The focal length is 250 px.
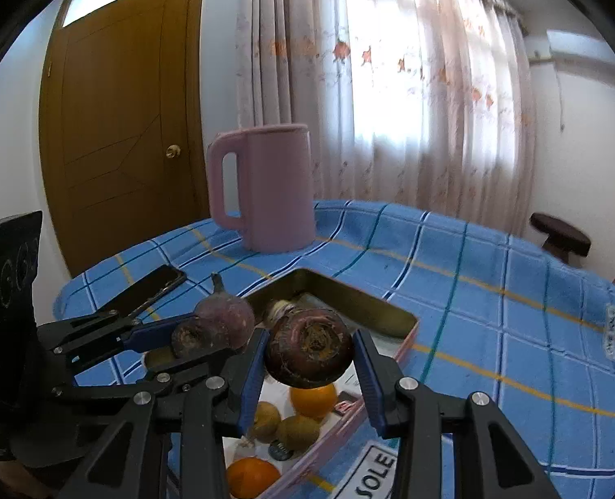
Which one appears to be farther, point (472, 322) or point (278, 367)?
point (472, 322)

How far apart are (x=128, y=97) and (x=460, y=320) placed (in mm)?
1237

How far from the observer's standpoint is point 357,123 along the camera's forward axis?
3.316ft

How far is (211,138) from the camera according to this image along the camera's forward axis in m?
0.920

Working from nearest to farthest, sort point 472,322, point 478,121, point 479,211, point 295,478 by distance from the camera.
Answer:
point 295,478 < point 472,322 < point 478,121 < point 479,211

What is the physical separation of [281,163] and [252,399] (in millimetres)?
358

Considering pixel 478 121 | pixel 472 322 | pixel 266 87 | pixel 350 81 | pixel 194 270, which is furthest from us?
pixel 478 121

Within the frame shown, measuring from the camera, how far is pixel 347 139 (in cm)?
100.8

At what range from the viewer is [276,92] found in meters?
0.829

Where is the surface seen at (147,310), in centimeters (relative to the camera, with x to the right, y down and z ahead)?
(-22.1, 7.9, 28.5)

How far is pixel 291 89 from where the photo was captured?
875 millimetres

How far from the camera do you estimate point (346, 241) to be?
444 mm

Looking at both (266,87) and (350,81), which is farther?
(350,81)

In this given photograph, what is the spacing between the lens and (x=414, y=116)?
1095 mm

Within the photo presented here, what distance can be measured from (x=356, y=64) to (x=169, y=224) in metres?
1.098

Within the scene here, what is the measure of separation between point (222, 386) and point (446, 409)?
0.250 ft

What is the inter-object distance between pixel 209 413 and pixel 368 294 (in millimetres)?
195

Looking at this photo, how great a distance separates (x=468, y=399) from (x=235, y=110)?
1.010 metres

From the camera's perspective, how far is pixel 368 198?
1.198m

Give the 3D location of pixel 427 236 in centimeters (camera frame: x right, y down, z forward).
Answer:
(19.4, -2.4, 37.5)

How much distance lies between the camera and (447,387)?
0.557 feet

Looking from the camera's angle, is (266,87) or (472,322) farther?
(266,87)

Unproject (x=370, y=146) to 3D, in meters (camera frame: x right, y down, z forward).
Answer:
(0.299, -0.500, 1.106)
